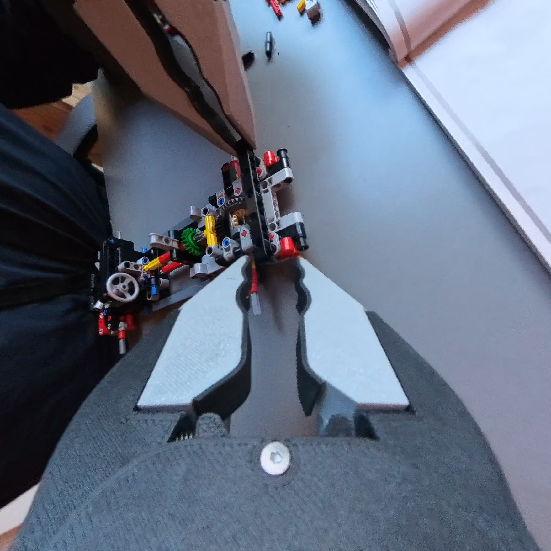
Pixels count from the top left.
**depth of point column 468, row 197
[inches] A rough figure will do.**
I'd say 5 in.

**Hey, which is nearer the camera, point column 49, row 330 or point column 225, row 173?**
Closer: point column 225, row 173

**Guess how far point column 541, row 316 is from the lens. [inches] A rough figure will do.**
About 4 in.

